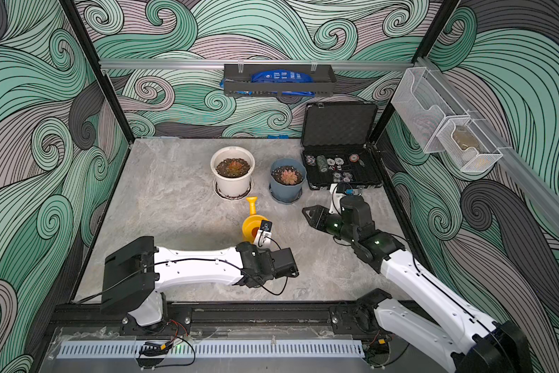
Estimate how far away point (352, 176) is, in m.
1.074
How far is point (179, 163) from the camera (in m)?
1.139
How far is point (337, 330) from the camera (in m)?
0.731
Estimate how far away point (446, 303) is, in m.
0.453
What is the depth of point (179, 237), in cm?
91.7
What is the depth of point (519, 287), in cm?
62.6
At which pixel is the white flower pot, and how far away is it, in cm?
(233, 167), 98.0 cm
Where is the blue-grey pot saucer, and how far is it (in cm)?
(299, 196), 102.4 cm
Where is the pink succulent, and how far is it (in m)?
(286, 174), 0.965 m
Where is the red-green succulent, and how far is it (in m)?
(233, 168), 0.980 m
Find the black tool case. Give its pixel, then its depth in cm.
(335, 151), 113.8 cm
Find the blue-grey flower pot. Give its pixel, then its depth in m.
(284, 193), 0.982 m
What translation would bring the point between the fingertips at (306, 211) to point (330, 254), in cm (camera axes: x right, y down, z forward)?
9.8, 16.3, 6.3
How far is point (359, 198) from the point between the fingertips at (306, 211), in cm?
21.1
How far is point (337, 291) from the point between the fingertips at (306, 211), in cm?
26.6
